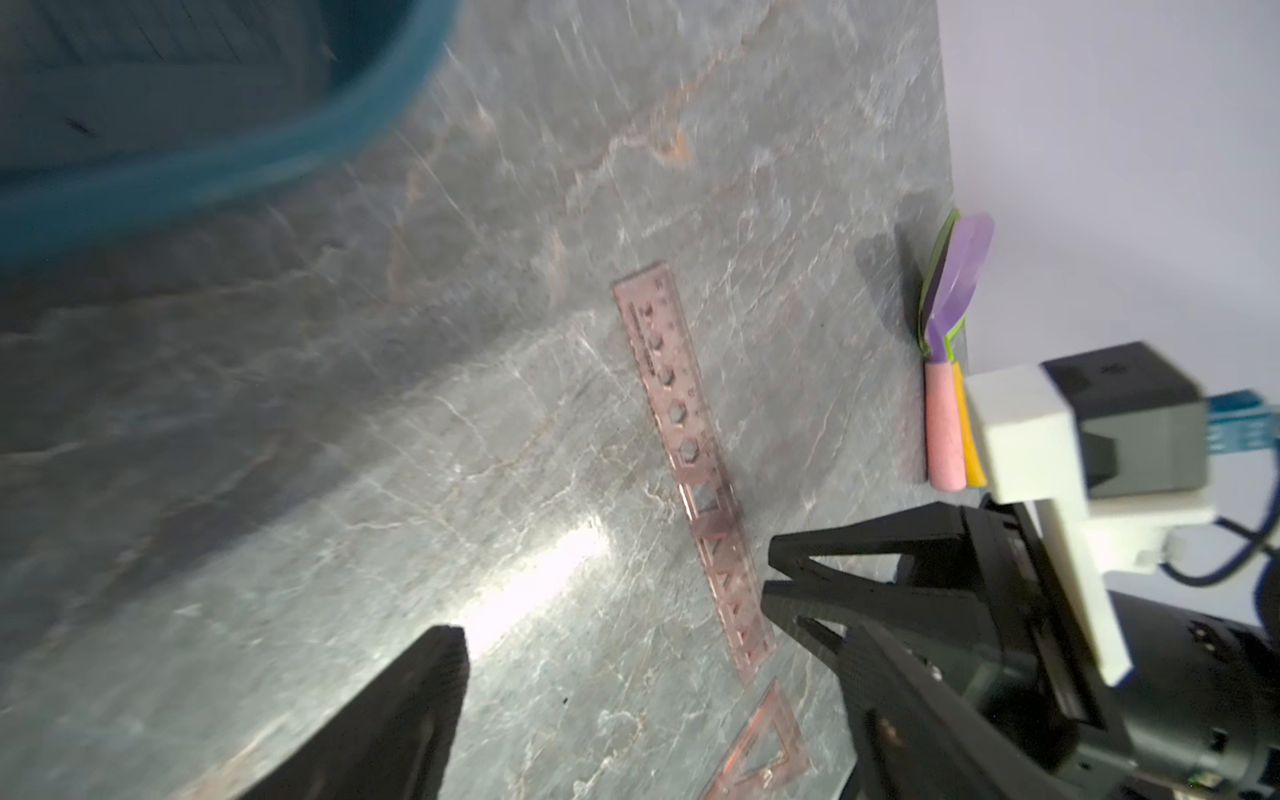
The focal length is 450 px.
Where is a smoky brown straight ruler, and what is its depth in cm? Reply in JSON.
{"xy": [647, 295], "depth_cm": 18.5}
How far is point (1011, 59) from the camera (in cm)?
34.0
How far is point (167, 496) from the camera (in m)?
0.103
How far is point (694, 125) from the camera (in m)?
0.195
